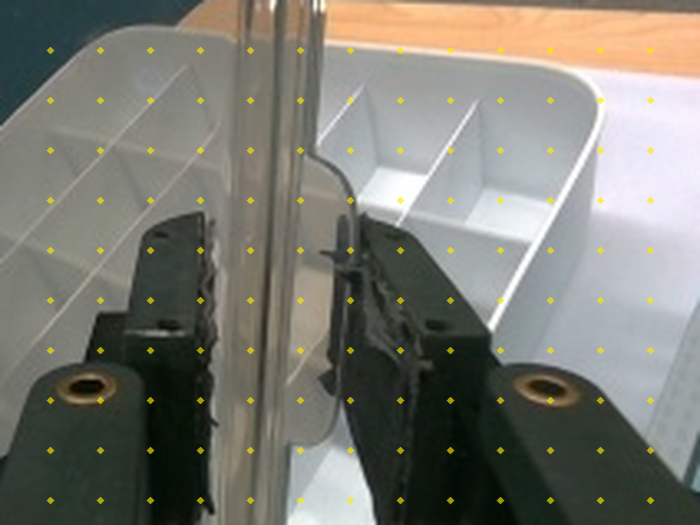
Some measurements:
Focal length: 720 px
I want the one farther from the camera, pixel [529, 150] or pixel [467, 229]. pixel [529, 150]
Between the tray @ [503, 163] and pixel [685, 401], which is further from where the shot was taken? tray @ [503, 163]
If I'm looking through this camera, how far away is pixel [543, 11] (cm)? 51.2
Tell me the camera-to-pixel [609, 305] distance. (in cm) 32.9
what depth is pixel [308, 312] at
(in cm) 9.9
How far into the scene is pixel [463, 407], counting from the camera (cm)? 7.9
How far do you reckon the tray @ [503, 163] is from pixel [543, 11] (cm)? 20.1
